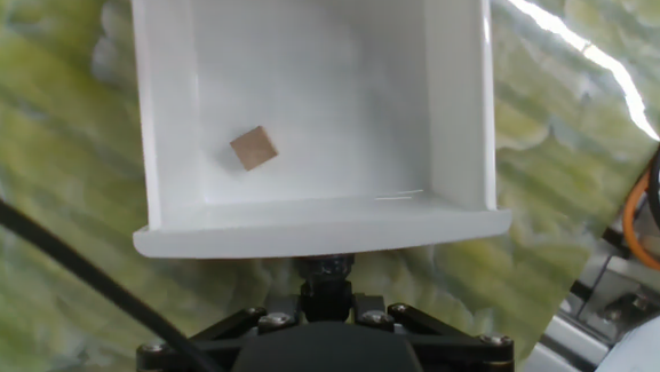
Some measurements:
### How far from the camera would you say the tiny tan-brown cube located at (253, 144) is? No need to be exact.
31cm.

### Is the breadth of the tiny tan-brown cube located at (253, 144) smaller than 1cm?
Nope.

